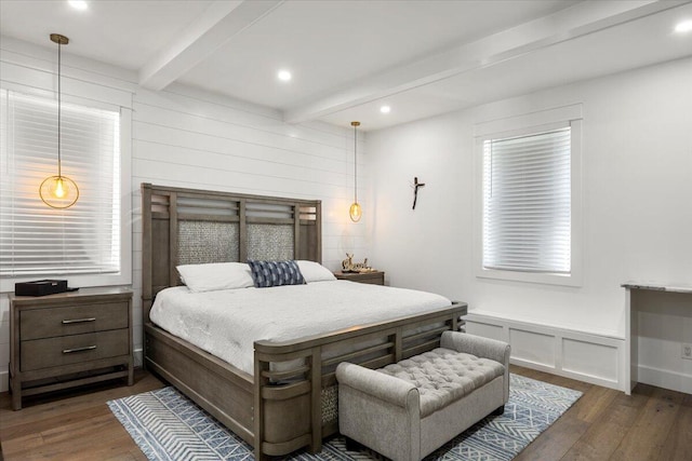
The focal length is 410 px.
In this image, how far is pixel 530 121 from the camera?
14.4ft

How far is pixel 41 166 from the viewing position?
3.50 meters

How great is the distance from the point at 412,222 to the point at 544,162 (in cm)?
179

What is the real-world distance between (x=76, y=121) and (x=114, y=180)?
591 millimetres

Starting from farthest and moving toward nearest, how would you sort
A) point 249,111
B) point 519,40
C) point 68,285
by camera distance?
point 249,111, point 68,285, point 519,40

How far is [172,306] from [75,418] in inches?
39.0

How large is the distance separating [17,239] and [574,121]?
5116 mm

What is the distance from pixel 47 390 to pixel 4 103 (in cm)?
230

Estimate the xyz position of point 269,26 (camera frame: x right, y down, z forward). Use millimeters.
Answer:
(-575, -1543, 3123)

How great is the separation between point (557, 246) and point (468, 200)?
1117mm

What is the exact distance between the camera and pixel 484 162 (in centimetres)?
479

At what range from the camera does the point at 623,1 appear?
8.21 ft

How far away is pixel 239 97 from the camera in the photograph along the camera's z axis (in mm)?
4688

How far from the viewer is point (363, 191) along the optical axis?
6145 mm

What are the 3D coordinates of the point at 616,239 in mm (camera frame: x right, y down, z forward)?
(2496, 80, 3812)

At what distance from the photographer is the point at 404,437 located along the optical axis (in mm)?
2129

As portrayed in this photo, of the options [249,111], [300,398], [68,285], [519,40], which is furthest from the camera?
[249,111]

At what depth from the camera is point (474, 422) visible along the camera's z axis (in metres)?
2.62

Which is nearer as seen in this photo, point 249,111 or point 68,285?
point 68,285

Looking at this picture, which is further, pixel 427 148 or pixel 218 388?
pixel 427 148

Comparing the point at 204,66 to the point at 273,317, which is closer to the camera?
the point at 273,317

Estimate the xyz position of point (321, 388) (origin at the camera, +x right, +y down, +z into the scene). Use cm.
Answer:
(-15, 95, 248)

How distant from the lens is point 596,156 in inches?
155
